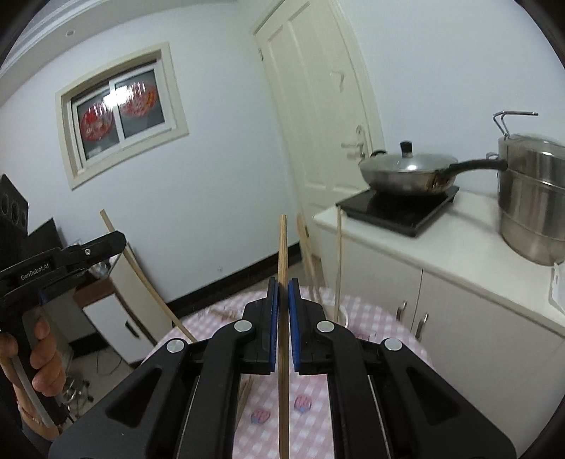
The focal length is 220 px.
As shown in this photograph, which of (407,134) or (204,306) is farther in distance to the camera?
(204,306)

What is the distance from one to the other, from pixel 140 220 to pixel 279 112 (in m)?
1.301

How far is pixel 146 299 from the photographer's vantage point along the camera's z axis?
1.201 metres

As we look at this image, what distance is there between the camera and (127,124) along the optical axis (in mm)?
1196

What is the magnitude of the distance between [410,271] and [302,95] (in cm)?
120.5

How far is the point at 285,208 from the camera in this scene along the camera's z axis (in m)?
1.842

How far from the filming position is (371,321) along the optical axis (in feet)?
1.149

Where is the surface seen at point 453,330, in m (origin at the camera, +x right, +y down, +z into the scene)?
(0.356, 0.207, 0.311)

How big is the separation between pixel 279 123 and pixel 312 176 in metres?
0.504

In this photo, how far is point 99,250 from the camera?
0.131 m

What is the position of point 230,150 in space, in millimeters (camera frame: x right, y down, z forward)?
(-382, -588, 1517)

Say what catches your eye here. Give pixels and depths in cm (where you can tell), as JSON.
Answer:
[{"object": "lidded wok", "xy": [406, 173], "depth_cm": 44.4}, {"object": "white counter", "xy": [459, 247], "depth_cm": 35.0}, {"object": "steel steamer pot", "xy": [533, 198]}, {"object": "black induction hob", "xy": [399, 208], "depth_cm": 50.3}]

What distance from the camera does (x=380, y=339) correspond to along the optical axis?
30.9 cm

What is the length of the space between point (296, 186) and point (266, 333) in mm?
1706

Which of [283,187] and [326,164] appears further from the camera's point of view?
[283,187]

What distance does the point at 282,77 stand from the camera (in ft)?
4.041

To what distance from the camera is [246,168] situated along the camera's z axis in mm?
1610

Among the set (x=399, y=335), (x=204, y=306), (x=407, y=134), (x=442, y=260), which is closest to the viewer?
(x=399, y=335)
